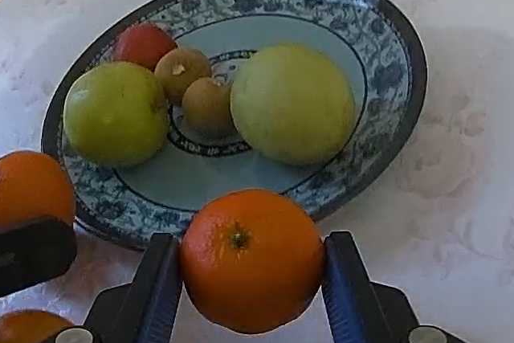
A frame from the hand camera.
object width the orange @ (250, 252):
3.3 cm.
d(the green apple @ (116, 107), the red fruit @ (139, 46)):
5.3 cm.
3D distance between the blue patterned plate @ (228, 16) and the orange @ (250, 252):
18.6 cm.
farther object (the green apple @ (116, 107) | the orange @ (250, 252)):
The green apple.
